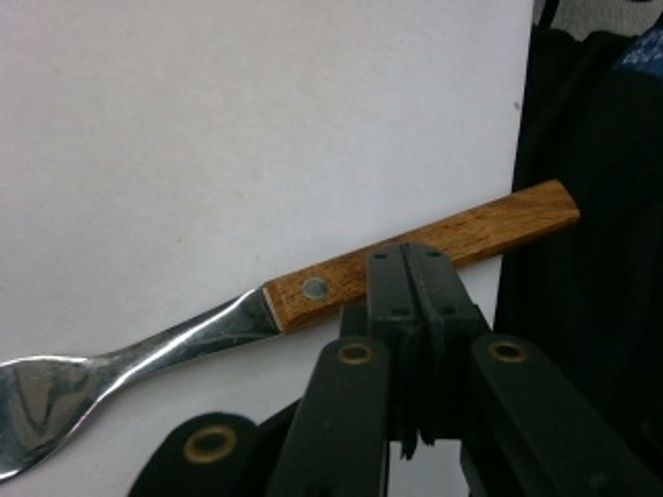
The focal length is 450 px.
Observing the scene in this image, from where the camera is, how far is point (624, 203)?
0.604 ft

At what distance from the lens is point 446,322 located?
72 mm

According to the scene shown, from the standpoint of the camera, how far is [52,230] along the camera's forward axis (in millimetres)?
119

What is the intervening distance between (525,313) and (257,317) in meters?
0.117

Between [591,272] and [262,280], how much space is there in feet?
0.448

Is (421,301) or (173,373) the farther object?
(173,373)

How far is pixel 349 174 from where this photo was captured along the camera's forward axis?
0.139 m

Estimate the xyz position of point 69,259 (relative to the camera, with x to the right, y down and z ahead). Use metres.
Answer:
(-0.065, 0.003, 0.117)

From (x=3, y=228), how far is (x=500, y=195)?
0.140 m

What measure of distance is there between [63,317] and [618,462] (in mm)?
115

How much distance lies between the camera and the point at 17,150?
0.127 meters

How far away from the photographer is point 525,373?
2.39 inches

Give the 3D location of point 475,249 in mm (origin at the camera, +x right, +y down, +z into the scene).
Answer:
(39, 0, 118)

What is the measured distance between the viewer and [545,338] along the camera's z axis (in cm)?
17.3

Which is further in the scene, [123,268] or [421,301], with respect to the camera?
[123,268]

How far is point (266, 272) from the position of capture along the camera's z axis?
0.403ft

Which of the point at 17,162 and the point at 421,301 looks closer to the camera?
the point at 421,301
